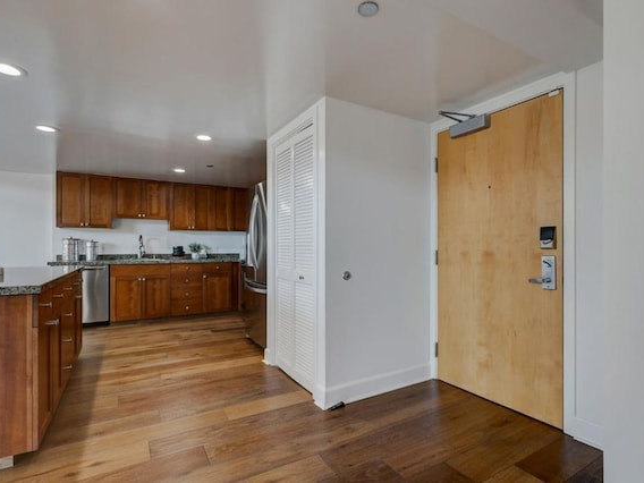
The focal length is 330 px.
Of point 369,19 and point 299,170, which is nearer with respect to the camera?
point 369,19

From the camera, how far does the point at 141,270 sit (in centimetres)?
474

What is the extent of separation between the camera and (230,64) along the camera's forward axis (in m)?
1.91

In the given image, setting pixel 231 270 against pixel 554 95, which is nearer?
pixel 554 95

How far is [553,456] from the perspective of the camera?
1808 millimetres

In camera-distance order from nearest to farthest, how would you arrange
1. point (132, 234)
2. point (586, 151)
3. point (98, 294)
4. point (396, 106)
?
point (586, 151) → point (396, 106) → point (98, 294) → point (132, 234)

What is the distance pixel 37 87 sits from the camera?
214 cm

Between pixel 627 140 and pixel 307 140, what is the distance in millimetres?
1969

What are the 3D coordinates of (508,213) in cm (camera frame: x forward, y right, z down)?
(231, 126, -19)

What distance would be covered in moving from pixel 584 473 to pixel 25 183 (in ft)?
21.4

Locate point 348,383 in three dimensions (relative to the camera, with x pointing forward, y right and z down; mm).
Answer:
(2420, 188, 1026)

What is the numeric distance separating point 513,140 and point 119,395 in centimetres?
336

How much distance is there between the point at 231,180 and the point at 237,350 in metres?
2.81

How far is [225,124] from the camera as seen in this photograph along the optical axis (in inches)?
113

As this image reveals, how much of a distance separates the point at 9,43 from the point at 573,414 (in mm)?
3663

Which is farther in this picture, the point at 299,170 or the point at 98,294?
the point at 98,294

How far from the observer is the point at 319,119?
2397 mm

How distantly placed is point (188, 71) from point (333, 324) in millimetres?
1870

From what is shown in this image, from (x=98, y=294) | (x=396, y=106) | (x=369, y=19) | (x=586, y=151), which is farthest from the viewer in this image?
(x=98, y=294)

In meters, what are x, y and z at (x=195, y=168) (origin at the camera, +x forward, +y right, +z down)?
(4.49, -1.71, -0.99)

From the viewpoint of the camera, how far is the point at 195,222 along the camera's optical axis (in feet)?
18.0

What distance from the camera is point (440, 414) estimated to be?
88.7 inches

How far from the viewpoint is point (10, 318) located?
1.61 m
